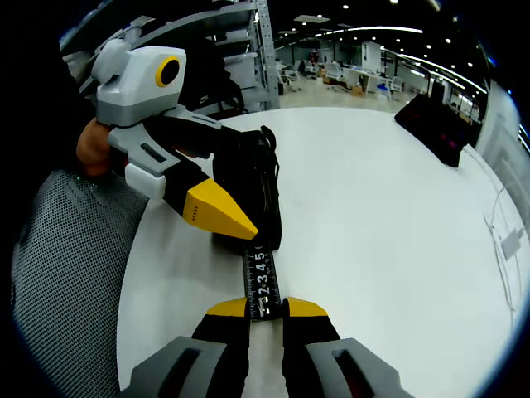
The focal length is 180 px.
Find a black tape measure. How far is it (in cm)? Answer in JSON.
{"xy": [262, 290], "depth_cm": 10.9}
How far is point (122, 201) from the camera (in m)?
0.203
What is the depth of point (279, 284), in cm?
13.3
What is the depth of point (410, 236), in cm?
13.8
